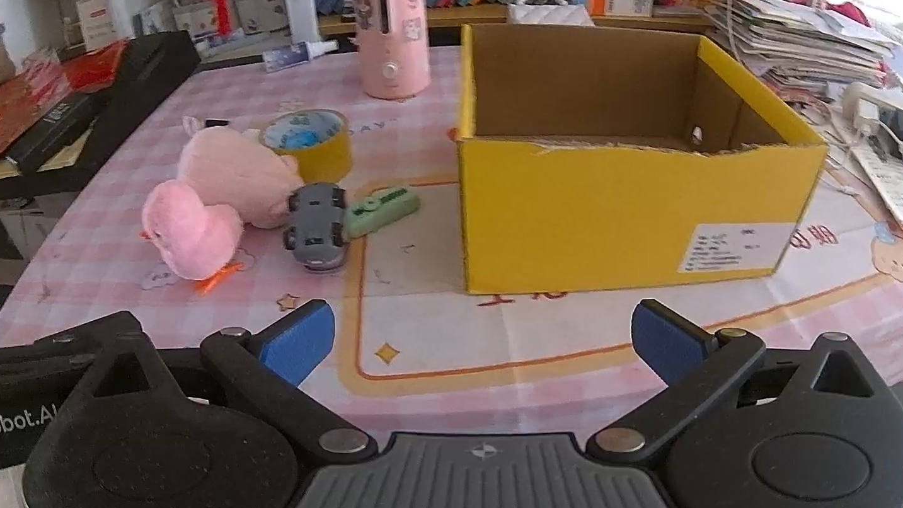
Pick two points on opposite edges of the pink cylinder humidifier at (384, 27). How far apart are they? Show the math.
Actual span ≈ 8.2 cm
Edge pixels: (356, 30), (426, 25)
Span in the image = √((426 − 356)² + (30 − 25)²) = 70 px
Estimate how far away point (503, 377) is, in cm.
26.0
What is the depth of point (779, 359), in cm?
7.5
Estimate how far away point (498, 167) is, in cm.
24.9
